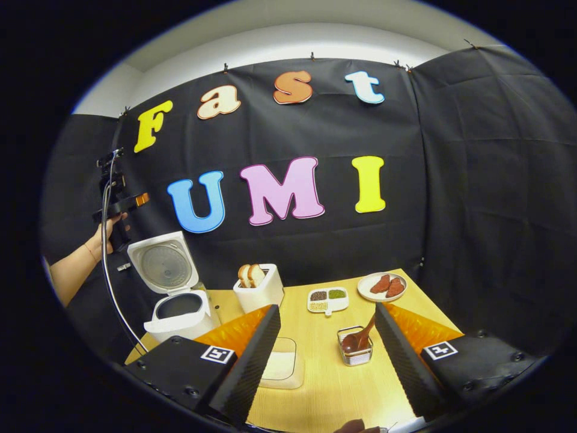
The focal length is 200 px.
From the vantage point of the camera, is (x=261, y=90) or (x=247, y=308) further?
(x=261, y=90)

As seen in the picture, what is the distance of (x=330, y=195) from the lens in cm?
88.1

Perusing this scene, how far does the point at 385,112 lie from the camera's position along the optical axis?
800mm

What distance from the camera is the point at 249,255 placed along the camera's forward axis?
0.943 m

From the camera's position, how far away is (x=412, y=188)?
0.858 m

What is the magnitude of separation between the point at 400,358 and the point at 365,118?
105.2cm

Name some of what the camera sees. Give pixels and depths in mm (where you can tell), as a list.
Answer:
- rice tray (282,368)
- chopstick holder (354,350): 334 mm

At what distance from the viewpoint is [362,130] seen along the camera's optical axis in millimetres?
824

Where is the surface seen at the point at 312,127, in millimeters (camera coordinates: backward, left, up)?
(-833, -96, 487)

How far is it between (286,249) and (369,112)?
3.012 ft

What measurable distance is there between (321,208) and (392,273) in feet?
1.541

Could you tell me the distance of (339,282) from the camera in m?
0.795

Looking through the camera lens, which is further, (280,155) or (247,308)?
(280,155)

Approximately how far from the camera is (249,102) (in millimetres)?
817

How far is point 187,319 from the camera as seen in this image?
42.7cm

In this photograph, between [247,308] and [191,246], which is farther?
[191,246]

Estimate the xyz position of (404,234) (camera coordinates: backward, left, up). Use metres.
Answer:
(-0.901, -0.622, -0.109)

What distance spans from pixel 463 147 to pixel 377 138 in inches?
18.05
